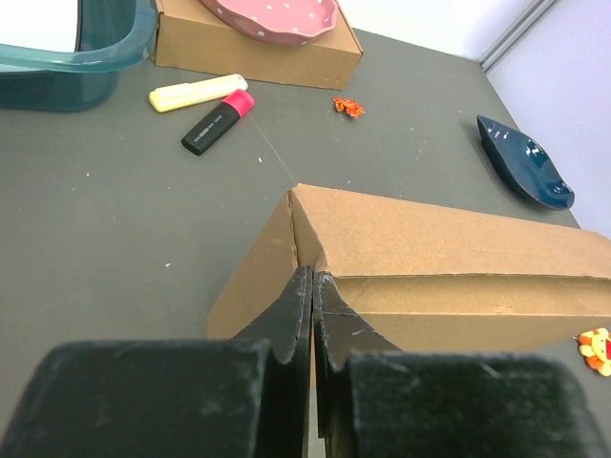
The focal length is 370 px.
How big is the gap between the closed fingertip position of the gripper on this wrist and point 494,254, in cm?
9.8

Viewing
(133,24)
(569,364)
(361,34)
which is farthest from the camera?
(361,34)

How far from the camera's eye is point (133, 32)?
310 millimetres

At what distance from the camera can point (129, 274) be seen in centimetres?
29.9

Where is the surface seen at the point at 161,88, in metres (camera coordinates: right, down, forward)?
(-0.153, -0.146, 0.381)

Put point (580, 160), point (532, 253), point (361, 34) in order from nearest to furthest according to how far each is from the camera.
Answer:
point (532, 253) < point (361, 34) < point (580, 160)

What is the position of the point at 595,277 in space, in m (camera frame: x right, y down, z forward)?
(0.163, 0.027, 0.211)

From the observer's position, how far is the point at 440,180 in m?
0.54

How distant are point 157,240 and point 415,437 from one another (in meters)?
0.33

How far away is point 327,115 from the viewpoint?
501 millimetres

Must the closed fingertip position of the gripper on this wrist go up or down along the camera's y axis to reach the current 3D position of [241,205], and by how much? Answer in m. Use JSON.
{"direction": "up", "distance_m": 0.043}

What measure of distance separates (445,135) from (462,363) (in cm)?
63.5

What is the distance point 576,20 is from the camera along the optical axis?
0.70 metres

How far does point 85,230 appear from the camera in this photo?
30.0 centimetres

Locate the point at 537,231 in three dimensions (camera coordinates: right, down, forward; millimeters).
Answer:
(141, 1, 230)

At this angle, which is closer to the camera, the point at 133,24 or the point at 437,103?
the point at 133,24

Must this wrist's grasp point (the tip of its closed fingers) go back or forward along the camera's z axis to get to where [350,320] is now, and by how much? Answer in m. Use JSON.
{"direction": "back", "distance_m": 0.056}

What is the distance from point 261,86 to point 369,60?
24.0 cm

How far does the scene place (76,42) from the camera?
314 mm

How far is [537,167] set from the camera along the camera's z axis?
0.66 meters

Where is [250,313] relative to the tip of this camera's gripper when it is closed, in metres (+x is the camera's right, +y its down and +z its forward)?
(-0.034, 0.027, 0.057)

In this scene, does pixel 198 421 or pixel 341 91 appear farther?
pixel 341 91

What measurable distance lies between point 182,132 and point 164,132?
1.8 cm

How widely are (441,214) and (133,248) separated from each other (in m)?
0.25

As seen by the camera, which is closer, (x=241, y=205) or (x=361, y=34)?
(x=241, y=205)

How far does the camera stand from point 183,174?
36.3cm

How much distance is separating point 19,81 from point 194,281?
210 millimetres
